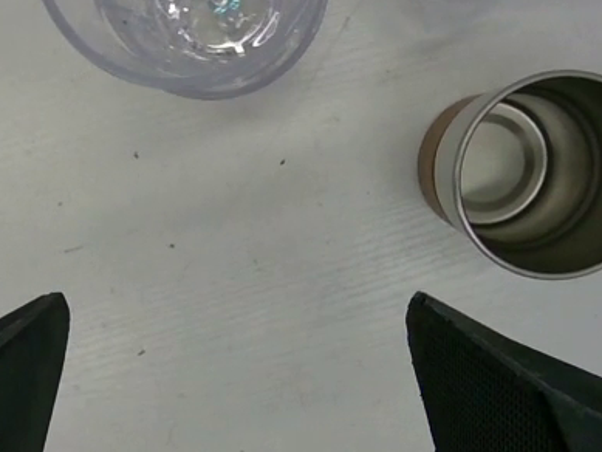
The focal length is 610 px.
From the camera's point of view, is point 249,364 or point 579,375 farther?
point 249,364

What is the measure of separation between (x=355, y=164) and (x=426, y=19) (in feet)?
0.254

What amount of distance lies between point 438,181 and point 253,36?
0.376ft

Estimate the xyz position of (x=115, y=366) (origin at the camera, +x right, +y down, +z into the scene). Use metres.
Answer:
(-0.100, 0.076, 0.320)

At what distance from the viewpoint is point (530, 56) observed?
11.95 inches

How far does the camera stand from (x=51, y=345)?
133 mm

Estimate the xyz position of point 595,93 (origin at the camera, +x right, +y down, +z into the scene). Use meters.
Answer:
(0.110, -0.050, 0.238)

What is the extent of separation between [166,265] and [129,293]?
0.025 metres

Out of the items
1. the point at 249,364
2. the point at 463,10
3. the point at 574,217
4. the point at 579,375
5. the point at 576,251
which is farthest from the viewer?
the point at 249,364

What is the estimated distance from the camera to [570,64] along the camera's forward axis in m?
0.305

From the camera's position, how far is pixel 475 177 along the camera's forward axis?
31.2 cm

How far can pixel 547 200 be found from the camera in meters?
0.304

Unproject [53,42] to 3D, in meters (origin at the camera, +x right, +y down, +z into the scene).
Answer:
(-0.124, -0.092, 0.292)

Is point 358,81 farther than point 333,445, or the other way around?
point 333,445

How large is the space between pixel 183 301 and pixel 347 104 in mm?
131

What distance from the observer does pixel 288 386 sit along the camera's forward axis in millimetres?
326

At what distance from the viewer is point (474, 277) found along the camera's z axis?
32.1cm

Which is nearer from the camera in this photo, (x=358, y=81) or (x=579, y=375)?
(x=579, y=375)

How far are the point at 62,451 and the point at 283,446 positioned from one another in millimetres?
123

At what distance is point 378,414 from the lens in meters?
0.331

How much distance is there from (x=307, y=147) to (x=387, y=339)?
10.8 centimetres

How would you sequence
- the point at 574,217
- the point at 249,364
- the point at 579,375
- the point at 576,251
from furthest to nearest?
the point at 249,364
the point at 574,217
the point at 576,251
the point at 579,375

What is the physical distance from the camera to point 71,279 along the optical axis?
312 mm
